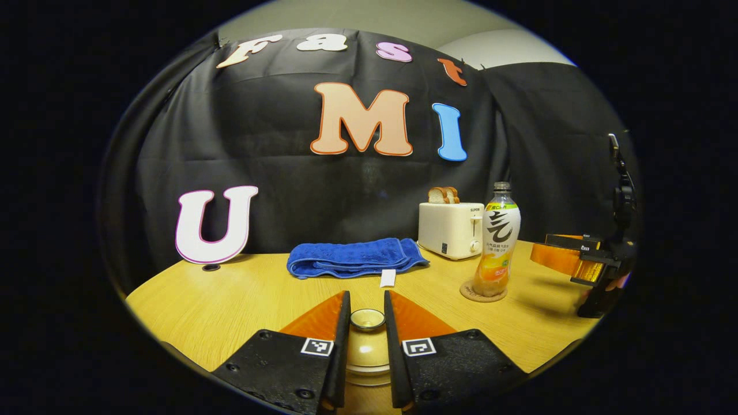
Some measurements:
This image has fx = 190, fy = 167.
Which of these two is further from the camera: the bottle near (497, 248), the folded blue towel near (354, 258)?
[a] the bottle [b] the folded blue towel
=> b
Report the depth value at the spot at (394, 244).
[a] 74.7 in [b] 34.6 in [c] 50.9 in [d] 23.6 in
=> d
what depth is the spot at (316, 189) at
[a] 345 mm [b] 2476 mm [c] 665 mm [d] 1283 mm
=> c
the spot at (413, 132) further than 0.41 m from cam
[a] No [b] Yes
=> b
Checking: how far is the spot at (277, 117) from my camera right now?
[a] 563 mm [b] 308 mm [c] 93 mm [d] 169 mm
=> a
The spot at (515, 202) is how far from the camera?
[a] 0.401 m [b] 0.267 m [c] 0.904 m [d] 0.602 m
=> c
